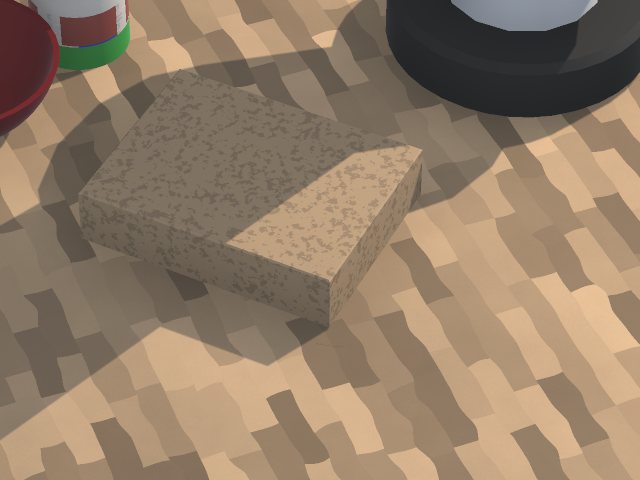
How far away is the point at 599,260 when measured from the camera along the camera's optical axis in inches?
51.43

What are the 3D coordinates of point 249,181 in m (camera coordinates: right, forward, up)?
(-0.033, 1.299, 0.028)

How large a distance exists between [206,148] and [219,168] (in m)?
0.015

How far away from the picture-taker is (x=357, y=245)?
1272mm

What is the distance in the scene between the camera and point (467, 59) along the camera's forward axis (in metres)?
1.360

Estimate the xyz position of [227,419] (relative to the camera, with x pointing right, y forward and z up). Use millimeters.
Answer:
(-41, 1233, -80)

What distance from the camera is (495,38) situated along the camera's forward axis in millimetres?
1368

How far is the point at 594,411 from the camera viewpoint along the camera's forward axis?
48.71 inches

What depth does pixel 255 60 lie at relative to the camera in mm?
1409

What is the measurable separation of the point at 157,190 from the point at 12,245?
3.01 inches

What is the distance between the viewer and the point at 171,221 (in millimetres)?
1279

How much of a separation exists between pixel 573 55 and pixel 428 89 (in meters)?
0.077

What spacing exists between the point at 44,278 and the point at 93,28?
154mm

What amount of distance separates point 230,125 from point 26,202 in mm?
106

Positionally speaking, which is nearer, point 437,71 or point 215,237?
point 215,237

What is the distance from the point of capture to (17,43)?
1389 millimetres

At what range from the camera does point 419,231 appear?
1.320 meters

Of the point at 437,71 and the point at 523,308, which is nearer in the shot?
the point at 523,308

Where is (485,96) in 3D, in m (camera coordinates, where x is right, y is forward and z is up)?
(0.082, 1.368, 0.071)

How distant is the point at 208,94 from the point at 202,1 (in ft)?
0.372
